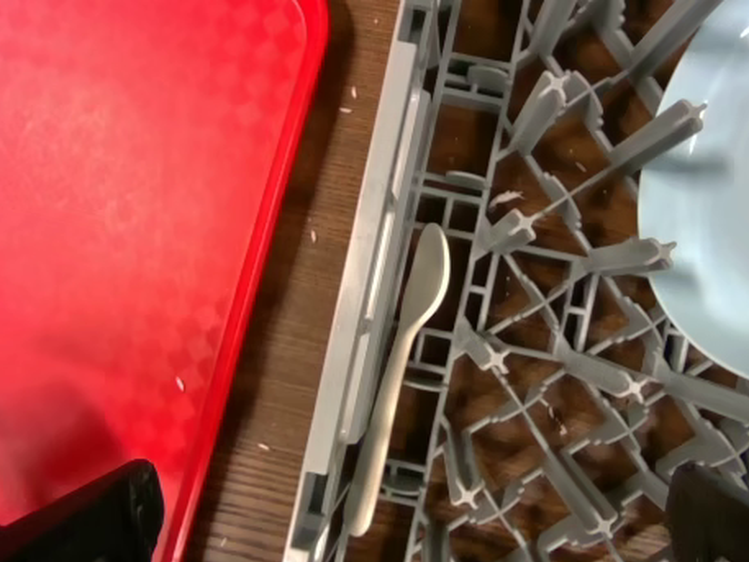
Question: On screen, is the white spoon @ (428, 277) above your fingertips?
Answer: yes

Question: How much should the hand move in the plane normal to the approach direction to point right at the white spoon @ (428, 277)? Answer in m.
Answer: right 0.006 metres, then down 0.032 metres

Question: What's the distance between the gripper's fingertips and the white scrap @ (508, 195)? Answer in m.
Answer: around 0.217 metres

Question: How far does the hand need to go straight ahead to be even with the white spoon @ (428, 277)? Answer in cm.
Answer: around 17.3 centimetres

